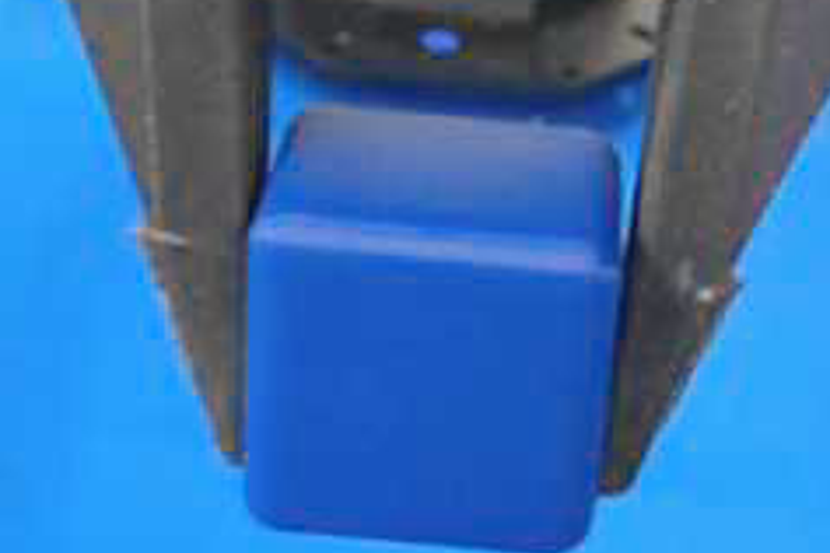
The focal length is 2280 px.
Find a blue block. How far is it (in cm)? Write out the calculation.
Pixel: (432, 253)
Edges: (250, 313), (609, 345)
Size in pixels = √((609 − 250)² + (345 − 313)²) = 360 px
Actual size ≈ 3.5 cm
Depth = focal length × actual size ÷ size in pixels = 2280 × 3.5 ÷ 360 = 22.2 cm
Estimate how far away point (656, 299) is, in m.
0.228
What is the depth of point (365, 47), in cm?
72.8
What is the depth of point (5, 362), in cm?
61.3
